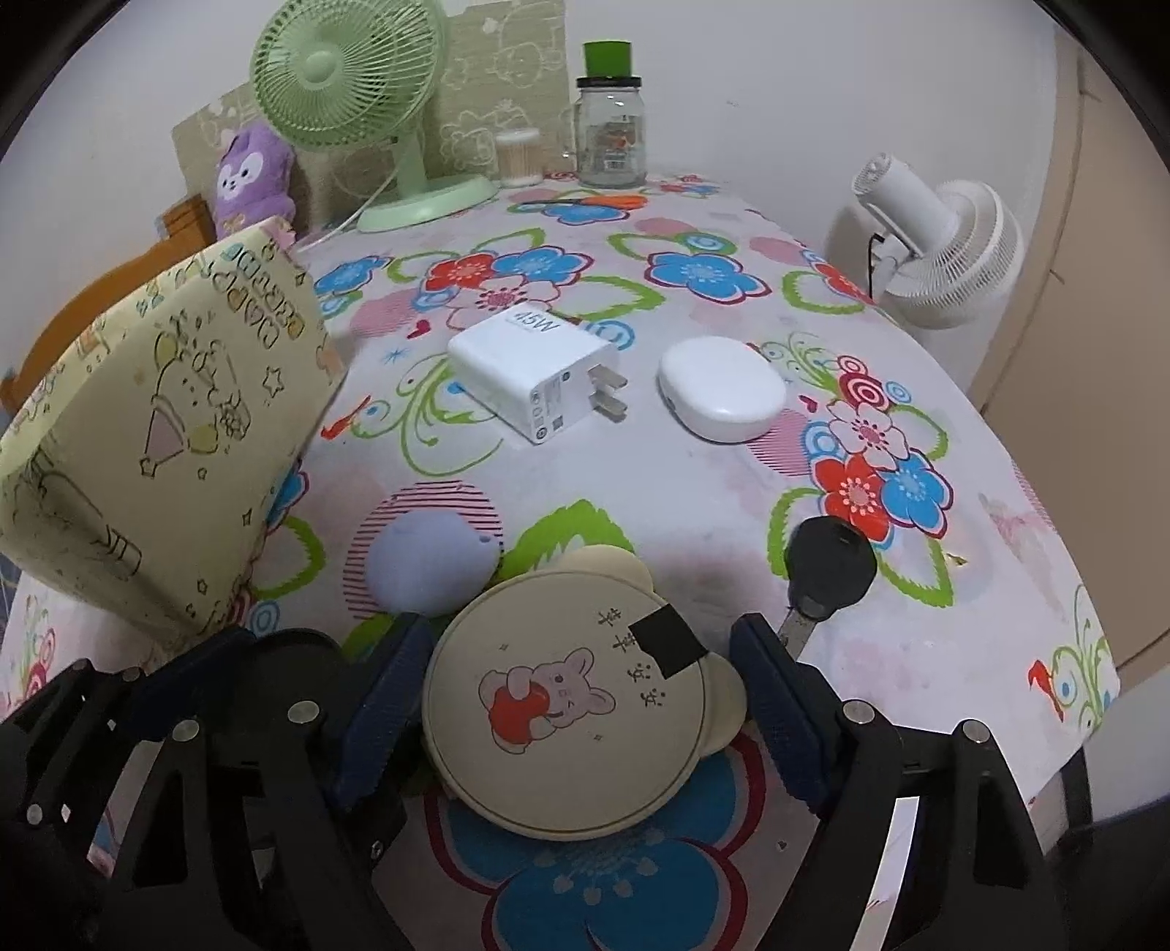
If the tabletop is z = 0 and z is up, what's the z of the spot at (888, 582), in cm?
0.0 cm
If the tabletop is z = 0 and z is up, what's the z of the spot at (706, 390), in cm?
1.6 cm
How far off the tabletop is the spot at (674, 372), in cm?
1.6 cm
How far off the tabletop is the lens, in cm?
11.9 cm
